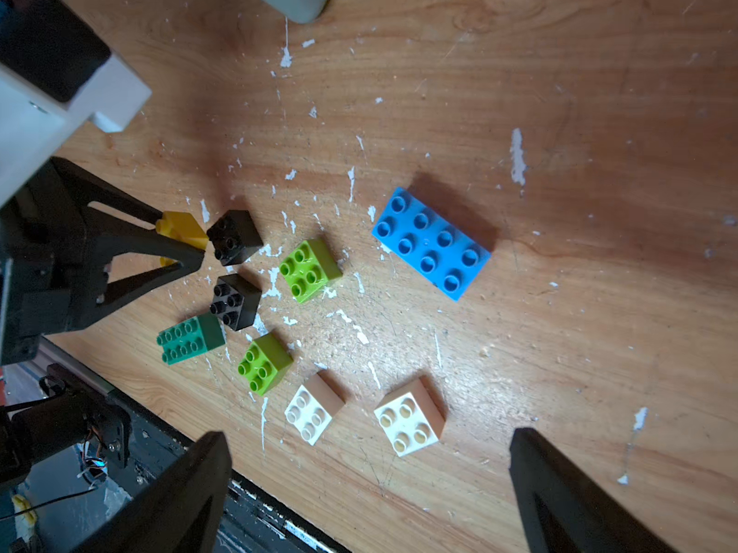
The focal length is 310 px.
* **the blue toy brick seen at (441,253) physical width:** 30 millimeters
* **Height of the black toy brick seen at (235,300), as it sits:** 23 millimeters
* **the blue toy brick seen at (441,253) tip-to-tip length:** 63 millimeters
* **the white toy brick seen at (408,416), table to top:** 23 millimeters
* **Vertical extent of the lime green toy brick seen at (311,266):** 24 millimeters
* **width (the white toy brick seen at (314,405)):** 31 millimeters
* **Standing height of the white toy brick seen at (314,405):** 23 millimeters
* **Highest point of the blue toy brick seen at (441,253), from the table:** 24 millimeters
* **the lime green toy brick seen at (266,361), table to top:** 24 millimeters
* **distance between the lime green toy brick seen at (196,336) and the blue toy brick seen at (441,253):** 233 millimeters
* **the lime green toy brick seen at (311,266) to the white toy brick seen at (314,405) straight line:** 96 millimeters
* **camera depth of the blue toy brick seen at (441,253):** 173 millimeters
